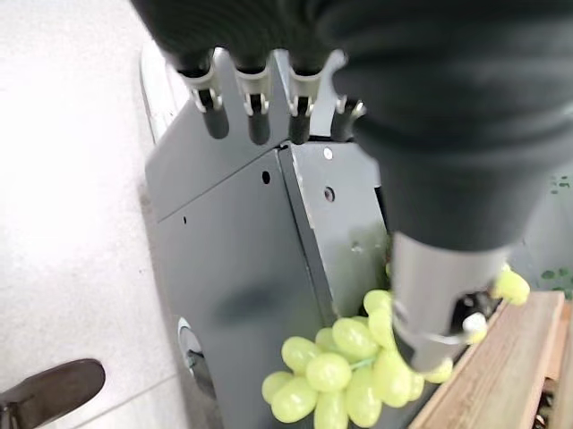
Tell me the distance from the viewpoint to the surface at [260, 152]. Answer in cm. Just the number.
24.0

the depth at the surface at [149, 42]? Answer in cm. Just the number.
62.4

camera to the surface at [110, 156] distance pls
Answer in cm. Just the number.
54.4

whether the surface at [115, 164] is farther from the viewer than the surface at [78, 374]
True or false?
true

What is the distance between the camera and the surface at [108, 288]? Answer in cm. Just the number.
49.4

